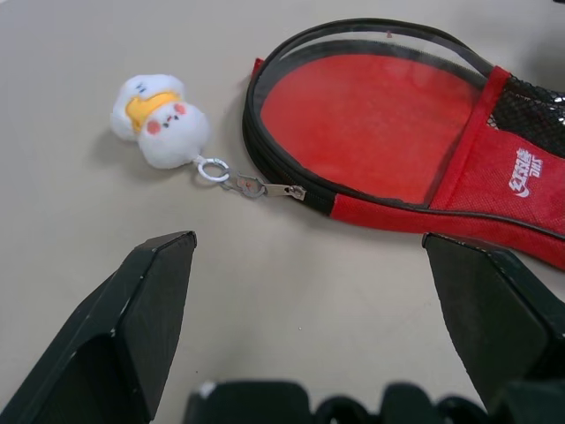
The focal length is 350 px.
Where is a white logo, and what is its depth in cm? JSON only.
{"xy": [528, 165], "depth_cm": 21.4}
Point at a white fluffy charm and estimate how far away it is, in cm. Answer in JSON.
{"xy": [152, 115], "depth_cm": 19.7}
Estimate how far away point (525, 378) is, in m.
0.063
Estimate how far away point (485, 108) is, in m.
0.241
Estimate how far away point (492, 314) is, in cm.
7.1
